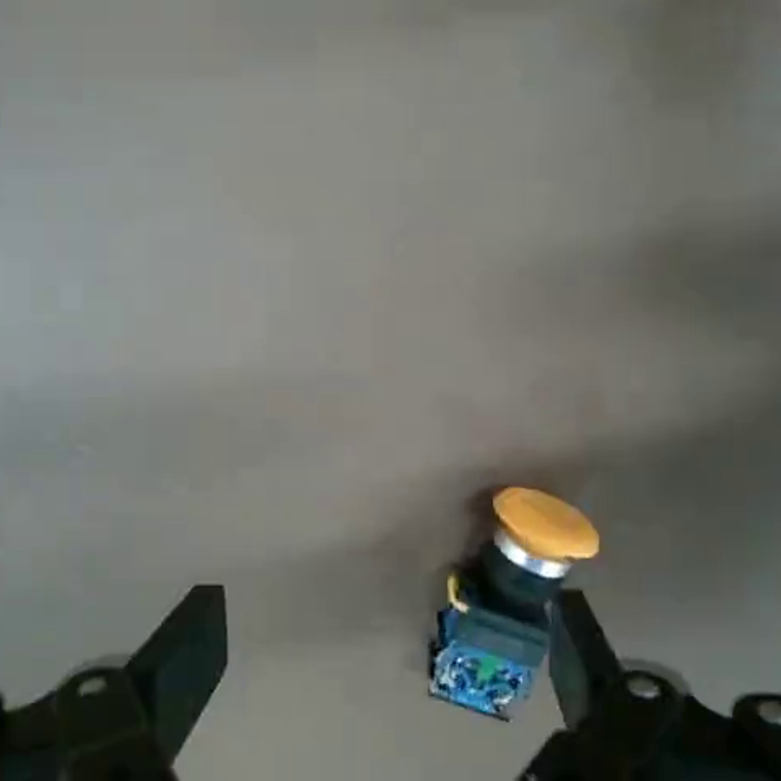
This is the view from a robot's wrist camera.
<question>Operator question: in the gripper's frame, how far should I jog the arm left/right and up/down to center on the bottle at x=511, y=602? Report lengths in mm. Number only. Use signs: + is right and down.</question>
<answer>(37, 25)</answer>
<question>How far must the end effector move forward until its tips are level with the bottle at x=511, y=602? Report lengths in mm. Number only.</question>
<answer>54</answer>
